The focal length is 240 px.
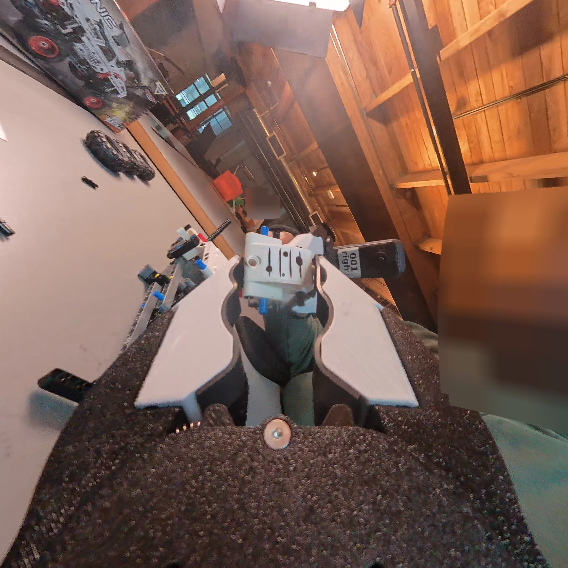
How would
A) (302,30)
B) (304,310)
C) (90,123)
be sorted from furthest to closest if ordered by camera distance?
(302,30), (90,123), (304,310)

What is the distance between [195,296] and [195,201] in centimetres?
63.7

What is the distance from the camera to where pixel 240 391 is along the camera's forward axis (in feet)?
0.259

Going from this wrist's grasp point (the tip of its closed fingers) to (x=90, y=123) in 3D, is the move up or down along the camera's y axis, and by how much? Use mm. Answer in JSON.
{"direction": "up", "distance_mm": 250}

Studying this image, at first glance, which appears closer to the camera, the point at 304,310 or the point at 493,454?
the point at 493,454

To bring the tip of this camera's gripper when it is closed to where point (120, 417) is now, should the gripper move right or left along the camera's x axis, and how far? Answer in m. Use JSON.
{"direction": "left", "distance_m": 0.040}

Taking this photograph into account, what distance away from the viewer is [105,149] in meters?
0.325

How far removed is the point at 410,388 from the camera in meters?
0.066

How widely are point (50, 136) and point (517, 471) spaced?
586 mm

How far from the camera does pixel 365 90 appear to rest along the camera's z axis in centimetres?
355.7

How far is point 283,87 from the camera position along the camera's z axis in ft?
15.321

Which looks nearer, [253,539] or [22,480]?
[253,539]

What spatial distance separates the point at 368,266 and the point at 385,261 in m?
0.022

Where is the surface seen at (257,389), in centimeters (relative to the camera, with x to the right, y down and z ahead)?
(-4.0, 15.7, 35.3)

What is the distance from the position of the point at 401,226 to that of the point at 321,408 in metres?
4.716

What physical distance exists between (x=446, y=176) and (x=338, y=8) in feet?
10.024

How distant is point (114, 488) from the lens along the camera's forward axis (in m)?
0.044

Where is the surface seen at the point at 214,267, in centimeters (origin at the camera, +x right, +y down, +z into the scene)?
(-6.2, -1.5, 21.3)

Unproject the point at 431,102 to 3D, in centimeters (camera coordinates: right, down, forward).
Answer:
(149.6, -184.2, 242.2)

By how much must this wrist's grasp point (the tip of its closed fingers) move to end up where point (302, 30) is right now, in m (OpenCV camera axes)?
(0.040, -0.520, 0.351)

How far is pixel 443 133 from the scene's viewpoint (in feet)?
8.288

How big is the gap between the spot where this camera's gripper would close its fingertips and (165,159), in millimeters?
634

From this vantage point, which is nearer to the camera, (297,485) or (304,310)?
(297,485)

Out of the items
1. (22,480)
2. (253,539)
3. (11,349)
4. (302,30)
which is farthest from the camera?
(302,30)

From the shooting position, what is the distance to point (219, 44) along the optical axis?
13.952 feet

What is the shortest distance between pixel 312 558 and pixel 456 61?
373.7 centimetres

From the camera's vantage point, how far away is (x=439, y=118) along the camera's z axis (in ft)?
8.105
